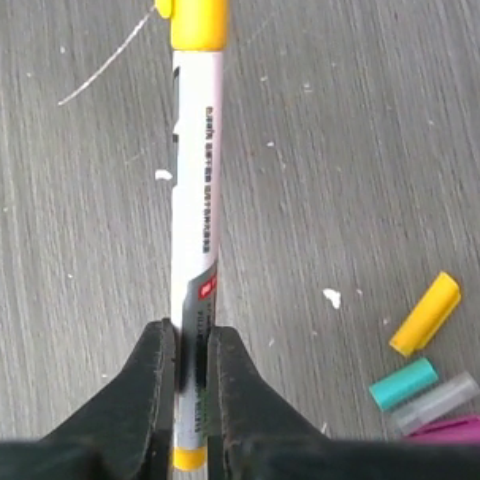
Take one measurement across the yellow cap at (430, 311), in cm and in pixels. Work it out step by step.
Real size ~ 4.0 cm
Edge pixels: (401, 352), (454, 281)
Apparent size = sqrt((454 - 401)**2 + (352 - 281)**2) = 89 px
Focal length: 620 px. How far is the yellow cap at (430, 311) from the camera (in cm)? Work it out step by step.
Depth = focal length * real size / apparent size = 620 * 4.0 / 89 = 27.9 cm
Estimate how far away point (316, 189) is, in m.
0.310
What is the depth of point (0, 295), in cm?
33.7
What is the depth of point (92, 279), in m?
0.328
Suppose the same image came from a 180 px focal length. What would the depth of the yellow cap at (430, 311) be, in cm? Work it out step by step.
Depth = focal length * real size / apparent size = 180 * 4.0 / 89 = 8.1 cm
